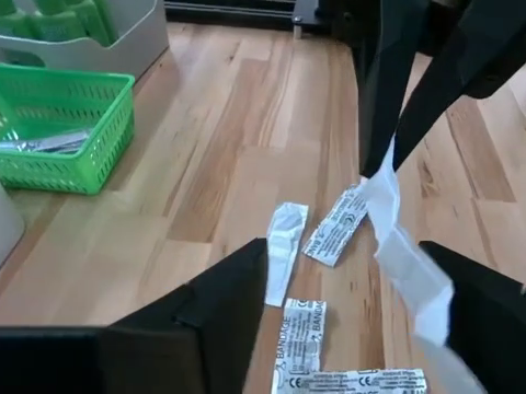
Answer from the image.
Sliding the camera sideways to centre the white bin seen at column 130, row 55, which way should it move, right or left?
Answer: left
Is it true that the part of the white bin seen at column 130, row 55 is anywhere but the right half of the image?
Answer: yes
